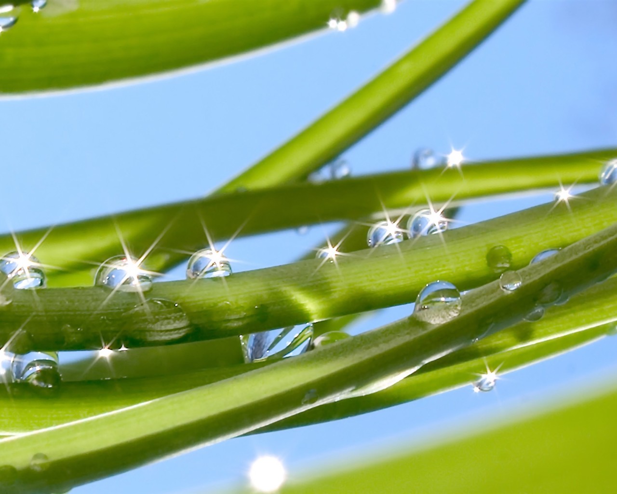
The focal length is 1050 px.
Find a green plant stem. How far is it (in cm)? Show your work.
Position in the image: (285, 209)
Edges: (0, 248), (613, 153)
Apparent span = sqrt((613 - 0)^2 + (248 - 153)^2) = 620 px
Physical span: about 4.3 cm
Distance = focal length * physical span / apparent span = 1050 * 4.3 / 620 = 7.3 cm
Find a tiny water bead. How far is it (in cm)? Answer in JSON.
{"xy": [276, 343], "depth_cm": 6.4}
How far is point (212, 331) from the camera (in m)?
0.06
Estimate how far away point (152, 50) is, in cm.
7.0
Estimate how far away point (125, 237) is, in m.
0.07
